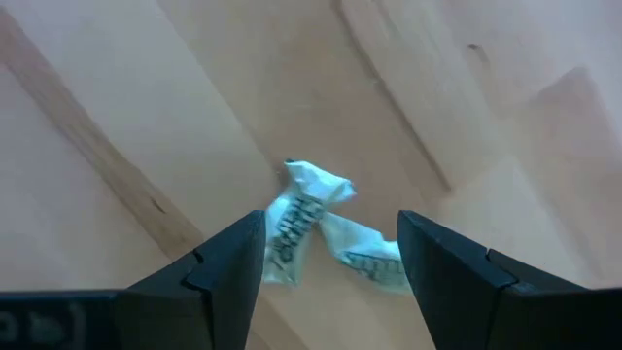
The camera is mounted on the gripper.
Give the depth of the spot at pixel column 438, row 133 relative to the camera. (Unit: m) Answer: about 0.128 m
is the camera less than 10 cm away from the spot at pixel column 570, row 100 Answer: no
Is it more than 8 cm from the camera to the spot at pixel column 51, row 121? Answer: yes
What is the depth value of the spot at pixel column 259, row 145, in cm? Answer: about 12.2 cm
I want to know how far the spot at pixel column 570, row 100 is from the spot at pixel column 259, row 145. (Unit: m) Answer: about 0.132 m
